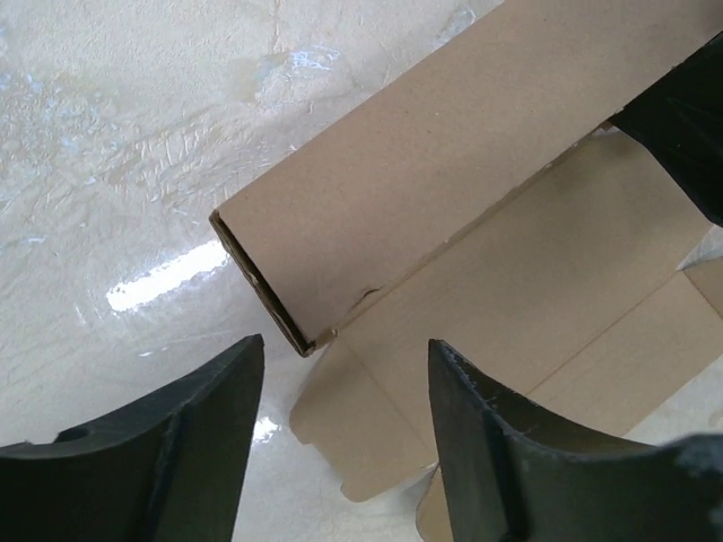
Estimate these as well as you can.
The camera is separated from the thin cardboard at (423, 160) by 13.5 cm.
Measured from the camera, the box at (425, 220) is 13.3 cm away.
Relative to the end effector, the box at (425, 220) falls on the right.
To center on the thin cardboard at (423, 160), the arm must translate right.
